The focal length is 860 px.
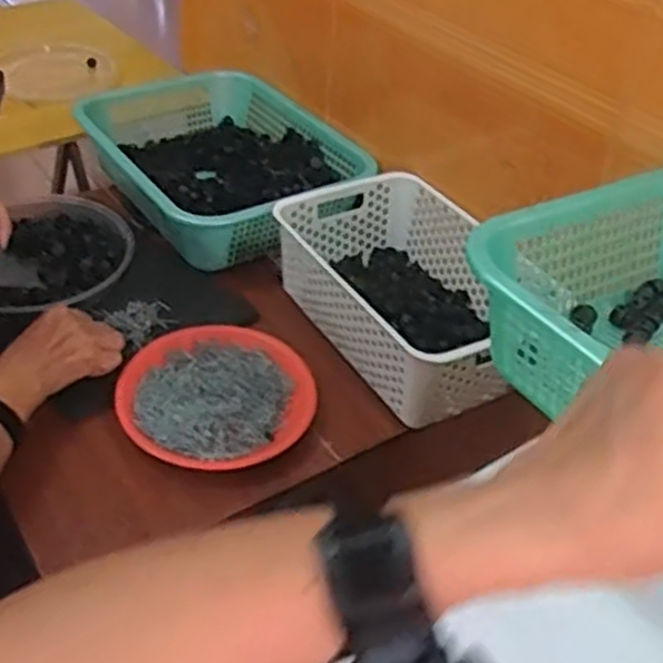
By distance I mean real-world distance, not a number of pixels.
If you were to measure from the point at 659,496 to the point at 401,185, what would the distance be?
77.5 cm

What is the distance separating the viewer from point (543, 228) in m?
0.635

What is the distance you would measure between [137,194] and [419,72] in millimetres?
404

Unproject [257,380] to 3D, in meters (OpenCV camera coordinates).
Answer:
(-0.076, 0.047, 0.883)

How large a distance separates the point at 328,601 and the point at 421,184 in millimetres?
794

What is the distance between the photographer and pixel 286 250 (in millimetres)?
976

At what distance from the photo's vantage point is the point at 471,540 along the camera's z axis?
1.061 feet

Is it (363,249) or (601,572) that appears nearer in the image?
(601,572)

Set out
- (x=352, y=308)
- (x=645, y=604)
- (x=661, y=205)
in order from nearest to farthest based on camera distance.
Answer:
(x=645, y=604) < (x=661, y=205) < (x=352, y=308)

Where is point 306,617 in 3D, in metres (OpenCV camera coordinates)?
(-0.009, 0.099, 0.317)

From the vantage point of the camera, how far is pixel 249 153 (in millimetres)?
1258

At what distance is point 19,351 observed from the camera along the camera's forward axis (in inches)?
31.44

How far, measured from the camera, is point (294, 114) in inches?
49.01

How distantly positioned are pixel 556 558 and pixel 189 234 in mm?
746

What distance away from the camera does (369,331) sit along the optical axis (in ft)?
2.862

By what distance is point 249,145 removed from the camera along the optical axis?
1.278 meters

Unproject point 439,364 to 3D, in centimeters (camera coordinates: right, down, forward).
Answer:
(10.0, 2.8, 81.6)

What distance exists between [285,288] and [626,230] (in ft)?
1.420

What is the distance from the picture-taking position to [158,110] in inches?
51.35

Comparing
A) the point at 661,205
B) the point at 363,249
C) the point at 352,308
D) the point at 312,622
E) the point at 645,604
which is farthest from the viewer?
the point at 363,249

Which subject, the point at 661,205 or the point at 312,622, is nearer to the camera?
the point at 312,622

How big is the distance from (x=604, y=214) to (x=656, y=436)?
15.05 inches
